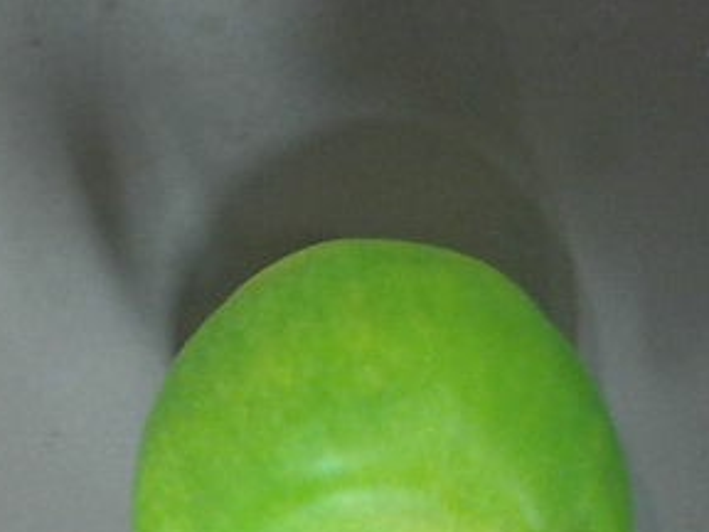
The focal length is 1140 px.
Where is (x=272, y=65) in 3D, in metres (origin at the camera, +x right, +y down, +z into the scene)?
(-0.014, -0.035, 0.195)

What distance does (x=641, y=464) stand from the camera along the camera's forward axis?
22.4 centimetres

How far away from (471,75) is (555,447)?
2.74 inches

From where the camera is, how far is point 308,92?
19.7cm

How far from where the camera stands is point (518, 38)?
194 millimetres

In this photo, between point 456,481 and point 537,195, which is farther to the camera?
point 537,195

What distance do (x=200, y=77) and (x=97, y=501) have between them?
8.8cm

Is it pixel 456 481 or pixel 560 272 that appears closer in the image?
pixel 456 481

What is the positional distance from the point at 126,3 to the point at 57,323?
0.202 ft

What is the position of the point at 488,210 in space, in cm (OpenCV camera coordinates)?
(2.4, -1.0, 20.5)

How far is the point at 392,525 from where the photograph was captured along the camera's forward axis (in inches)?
5.92

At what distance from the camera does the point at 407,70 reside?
0.20 m

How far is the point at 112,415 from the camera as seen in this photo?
0.22m

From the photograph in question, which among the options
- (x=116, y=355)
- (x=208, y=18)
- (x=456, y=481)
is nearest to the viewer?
(x=456, y=481)

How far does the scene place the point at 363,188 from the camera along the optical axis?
203mm

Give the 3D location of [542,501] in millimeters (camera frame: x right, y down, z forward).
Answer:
(25, 31, 154)

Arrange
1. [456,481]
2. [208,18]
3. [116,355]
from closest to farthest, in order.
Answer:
[456,481]
[208,18]
[116,355]

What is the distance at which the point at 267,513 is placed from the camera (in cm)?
15.1

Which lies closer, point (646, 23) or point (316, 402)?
point (316, 402)

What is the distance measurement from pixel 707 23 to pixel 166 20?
92 millimetres

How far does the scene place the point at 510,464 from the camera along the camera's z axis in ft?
0.50

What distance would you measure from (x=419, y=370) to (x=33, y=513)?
0.348 ft

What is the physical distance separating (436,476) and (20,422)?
0.333ft
